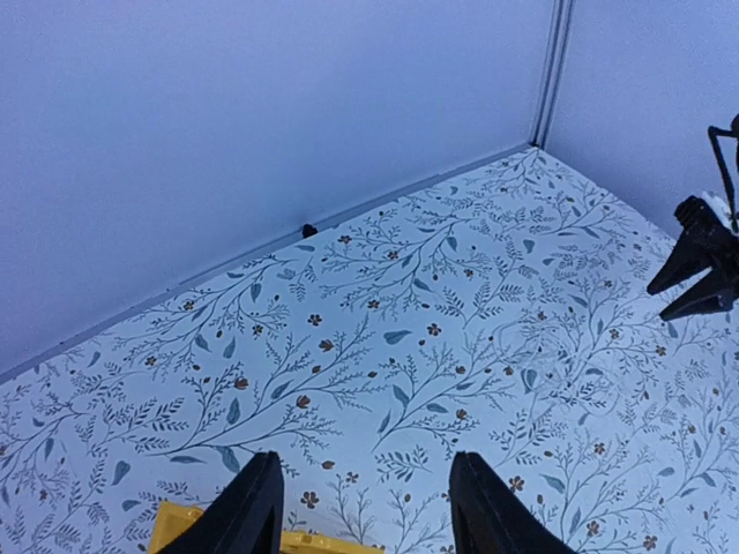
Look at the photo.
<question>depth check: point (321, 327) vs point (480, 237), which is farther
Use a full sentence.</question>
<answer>Between point (321, 327) and point (480, 237), the one lying at greater depth is point (480, 237).</answer>
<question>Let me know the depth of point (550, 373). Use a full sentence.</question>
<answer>By my estimate, point (550, 373) is 41 centimetres from the camera.</answer>
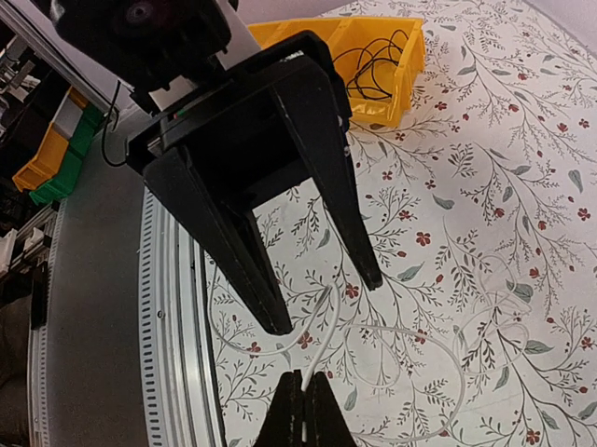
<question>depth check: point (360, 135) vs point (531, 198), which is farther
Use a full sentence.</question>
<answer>Between point (360, 135) and point (531, 198), the one lying at greater depth is point (360, 135).</answer>
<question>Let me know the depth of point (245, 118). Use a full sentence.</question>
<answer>By my estimate, point (245, 118) is 12 centimetres from the camera.</answer>
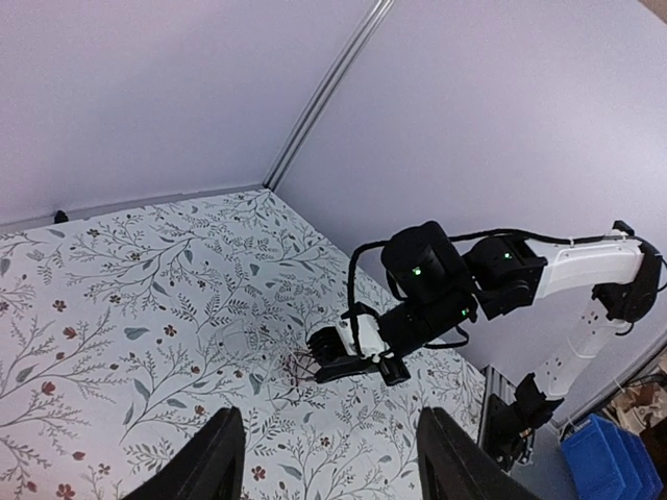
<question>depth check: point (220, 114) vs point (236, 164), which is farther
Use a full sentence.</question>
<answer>Between point (220, 114) and point (236, 164), the one lying at greater depth is point (236, 164).</answer>
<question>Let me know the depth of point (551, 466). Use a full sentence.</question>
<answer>By my estimate, point (551, 466) is 57 centimetres from the camera.</answer>
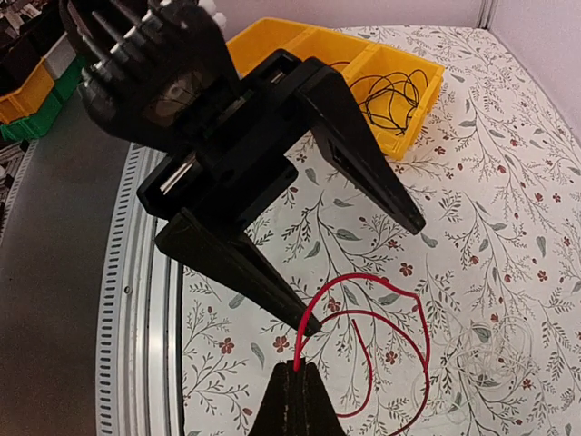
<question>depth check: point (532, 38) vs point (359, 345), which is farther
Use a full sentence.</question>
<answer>Between point (532, 38) and point (359, 345), the one lying at greater depth is point (532, 38).</answer>
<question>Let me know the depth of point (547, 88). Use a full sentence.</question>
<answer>By my estimate, point (547, 88) is 47 centimetres from the camera.</answer>
